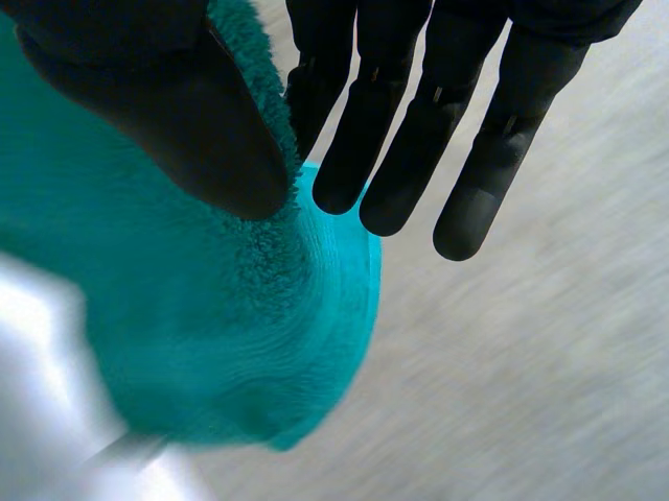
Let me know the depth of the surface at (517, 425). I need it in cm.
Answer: About 59.6 cm
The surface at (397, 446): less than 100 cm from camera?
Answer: Yes
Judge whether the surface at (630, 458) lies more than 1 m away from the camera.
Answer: No
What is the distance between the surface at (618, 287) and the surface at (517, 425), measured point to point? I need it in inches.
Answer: About 10.1 in
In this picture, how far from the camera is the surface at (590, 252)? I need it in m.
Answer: About 0.614 m
